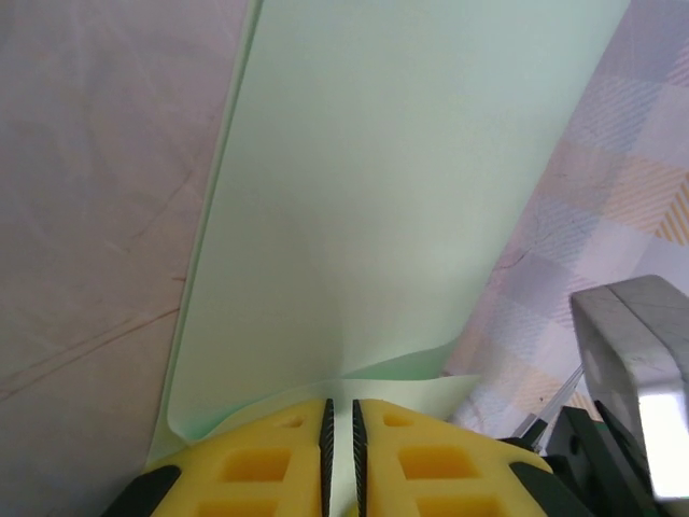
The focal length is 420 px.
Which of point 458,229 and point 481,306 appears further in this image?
point 481,306

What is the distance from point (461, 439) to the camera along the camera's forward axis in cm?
6.9

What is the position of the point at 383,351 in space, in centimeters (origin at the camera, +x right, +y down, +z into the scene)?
(1.1, 2.3, 10.7)

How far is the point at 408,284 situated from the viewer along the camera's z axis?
10.1 cm

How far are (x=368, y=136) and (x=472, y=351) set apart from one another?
118 mm

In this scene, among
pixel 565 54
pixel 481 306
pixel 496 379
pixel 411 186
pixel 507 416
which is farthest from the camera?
pixel 507 416

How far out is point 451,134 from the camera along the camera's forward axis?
8.6 centimetres

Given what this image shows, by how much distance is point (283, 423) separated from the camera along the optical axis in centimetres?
7.7

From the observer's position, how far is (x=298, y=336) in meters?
0.078

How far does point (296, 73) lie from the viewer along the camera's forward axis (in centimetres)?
5.3

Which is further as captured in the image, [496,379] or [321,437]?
[496,379]

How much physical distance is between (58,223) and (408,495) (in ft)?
0.170

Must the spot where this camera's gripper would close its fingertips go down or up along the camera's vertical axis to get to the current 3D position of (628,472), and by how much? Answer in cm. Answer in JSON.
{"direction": "down", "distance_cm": 3.1}

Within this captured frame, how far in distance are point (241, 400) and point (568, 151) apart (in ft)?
0.428

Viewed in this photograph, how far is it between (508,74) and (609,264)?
11.75 inches

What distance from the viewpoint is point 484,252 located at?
0.418 ft

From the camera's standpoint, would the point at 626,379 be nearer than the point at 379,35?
No

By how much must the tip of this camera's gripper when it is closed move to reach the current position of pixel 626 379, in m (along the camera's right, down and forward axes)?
(0.064, -0.008, 0.001)

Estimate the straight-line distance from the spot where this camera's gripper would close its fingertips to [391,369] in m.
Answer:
0.026

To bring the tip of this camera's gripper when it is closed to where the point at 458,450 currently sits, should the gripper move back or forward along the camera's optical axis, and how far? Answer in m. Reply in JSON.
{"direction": "back", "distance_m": 0.025}

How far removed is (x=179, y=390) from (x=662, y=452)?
0.332 ft

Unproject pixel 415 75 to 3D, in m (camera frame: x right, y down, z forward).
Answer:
(0.013, -0.031, 0.070)

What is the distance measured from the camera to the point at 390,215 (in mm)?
83

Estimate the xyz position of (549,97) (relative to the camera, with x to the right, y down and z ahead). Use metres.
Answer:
(0.056, -0.043, 0.112)

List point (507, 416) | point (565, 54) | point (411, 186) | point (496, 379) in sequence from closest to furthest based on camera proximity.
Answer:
point (411, 186) → point (565, 54) → point (496, 379) → point (507, 416)

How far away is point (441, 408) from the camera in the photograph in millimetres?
138

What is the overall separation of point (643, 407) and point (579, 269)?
178 mm
